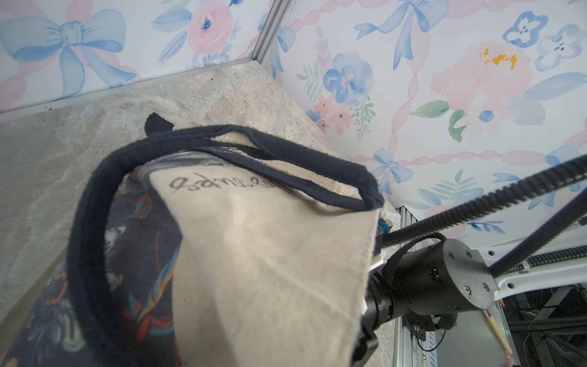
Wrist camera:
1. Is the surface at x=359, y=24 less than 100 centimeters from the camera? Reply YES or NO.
YES
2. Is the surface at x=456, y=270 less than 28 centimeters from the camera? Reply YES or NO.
YES
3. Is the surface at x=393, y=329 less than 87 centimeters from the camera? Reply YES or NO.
YES
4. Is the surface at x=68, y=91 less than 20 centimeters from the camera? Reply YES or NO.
NO
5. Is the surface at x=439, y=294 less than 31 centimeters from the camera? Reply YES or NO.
YES
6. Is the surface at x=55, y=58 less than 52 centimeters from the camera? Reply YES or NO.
YES
